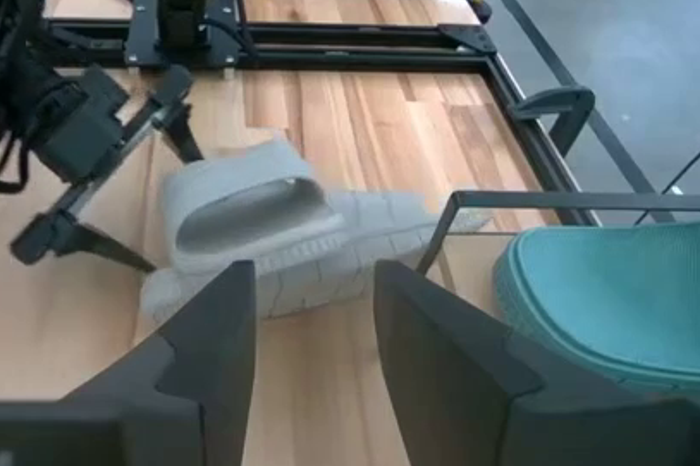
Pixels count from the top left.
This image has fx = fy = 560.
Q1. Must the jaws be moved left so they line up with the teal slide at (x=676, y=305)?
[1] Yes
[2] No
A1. [2]

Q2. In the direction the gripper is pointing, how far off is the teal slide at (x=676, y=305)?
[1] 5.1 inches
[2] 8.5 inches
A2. [1]

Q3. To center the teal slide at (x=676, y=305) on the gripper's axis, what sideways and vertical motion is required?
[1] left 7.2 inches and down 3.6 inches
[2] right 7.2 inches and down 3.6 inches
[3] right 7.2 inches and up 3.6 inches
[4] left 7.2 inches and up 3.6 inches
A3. [2]

